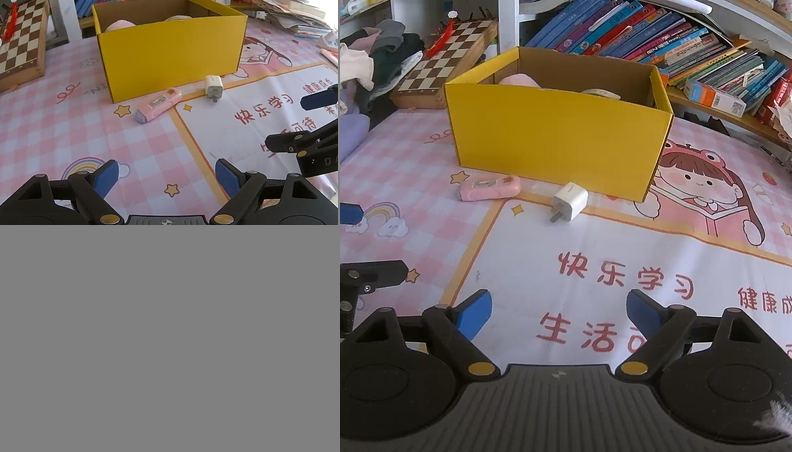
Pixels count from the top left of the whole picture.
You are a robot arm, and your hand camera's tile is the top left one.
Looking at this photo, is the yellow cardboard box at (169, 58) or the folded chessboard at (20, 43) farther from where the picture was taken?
For the yellow cardboard box at (169, 58) versus the folded chessboard at (20, 43), the deeper object is the folded chessboard.
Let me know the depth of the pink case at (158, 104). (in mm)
The pink case at (158, 104) appears at a camera distance of 270 millimeters.
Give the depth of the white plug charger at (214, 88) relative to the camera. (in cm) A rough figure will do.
The distance between the lens and the white plug charger at (214, 88) is 29 centimeters.
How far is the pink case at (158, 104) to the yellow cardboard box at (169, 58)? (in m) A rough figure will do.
The estimated distance from the yellow cardboard box at (169, 58) to the pink case at (158, 104) is 0.07 meters.
